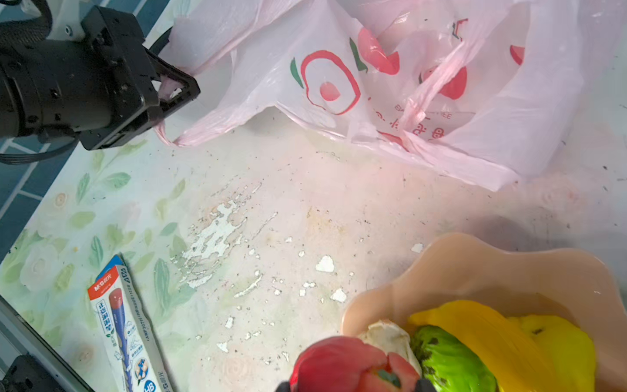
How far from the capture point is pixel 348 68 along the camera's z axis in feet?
0.959

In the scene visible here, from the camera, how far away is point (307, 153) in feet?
1.245

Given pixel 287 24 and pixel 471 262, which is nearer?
pixel 471 262

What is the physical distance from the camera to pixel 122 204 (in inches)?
18.17

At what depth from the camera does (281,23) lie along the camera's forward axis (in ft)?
0.970

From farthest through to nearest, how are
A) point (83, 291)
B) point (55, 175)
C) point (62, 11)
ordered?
point (55, 175)
point (83, 291)
point (62, 11)

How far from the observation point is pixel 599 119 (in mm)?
271

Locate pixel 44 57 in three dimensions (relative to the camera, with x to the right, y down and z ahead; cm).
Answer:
(-16.8, -8.0, 22.0)

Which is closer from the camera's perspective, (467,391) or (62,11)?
(467,391)

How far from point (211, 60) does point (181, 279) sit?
0.239 m

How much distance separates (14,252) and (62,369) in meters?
0.217

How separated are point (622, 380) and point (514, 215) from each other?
0.144m

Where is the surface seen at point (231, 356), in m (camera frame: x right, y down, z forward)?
(-0.089, 0.166, 0.321)

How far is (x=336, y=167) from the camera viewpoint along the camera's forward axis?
0.357 m

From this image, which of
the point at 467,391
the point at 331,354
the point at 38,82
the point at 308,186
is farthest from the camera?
the point at 308,186

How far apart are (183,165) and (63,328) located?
253 mm

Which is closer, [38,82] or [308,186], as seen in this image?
[38,82]

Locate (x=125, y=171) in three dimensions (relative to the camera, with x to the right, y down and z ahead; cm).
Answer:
(-27.5, -3.1, 48.3)

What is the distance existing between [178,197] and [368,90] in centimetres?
28.7

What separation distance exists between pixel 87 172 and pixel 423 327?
1.777 ft

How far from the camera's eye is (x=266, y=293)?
333mm

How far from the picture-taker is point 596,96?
0.279 meters

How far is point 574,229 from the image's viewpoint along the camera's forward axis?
245mm
